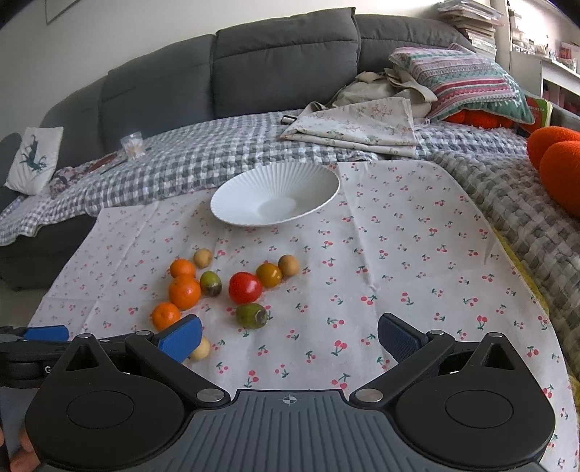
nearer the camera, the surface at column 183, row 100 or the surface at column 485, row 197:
The surface at column 485, row 197.
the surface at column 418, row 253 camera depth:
326 millimeters.
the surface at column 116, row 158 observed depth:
877 millimeters.
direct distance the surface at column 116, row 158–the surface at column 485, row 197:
1176 millimeters.
